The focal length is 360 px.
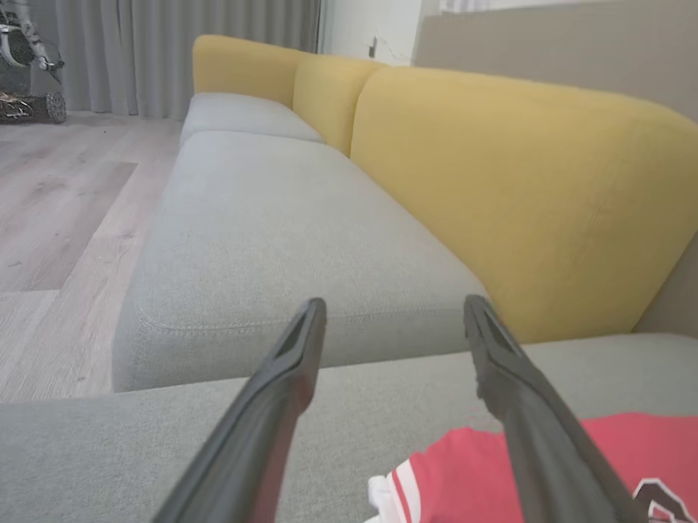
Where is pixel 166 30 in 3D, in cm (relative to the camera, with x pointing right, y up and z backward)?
(-137.7, 175.1, -286.8)

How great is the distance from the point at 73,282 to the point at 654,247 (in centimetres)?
135.1

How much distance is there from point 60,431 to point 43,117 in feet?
9.75

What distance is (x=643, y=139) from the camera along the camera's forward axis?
1.478 ft

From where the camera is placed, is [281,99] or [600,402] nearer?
[600,402]

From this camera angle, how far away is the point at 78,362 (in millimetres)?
795

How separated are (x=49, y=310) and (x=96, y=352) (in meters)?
0.22

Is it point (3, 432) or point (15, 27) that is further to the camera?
point (15, 27)

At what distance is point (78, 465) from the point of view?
0.794ft

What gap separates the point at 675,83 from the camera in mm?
612

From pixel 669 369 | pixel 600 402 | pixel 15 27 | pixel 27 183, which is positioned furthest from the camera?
pixel 15 27

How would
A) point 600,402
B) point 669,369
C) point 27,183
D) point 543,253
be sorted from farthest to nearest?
1. point 27,183
2. point 543,253
3. point 669,369
4. point 600,402

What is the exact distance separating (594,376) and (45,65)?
3298mm

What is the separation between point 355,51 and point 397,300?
2.21m

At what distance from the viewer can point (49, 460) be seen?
0.24 metres

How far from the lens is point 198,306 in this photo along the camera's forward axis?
1.496ft

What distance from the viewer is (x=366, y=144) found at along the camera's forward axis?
128.0 centimetres

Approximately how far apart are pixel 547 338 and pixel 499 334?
0.60 metres

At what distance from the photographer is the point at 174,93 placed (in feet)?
10.08

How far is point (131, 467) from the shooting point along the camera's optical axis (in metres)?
0.24

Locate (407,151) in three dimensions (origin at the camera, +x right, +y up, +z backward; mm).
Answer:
(164, 306, -989)

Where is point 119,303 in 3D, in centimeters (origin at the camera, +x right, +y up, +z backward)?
(-59.1, -11.0, -97.9)

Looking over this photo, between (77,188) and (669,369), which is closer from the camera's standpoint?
(669,369)
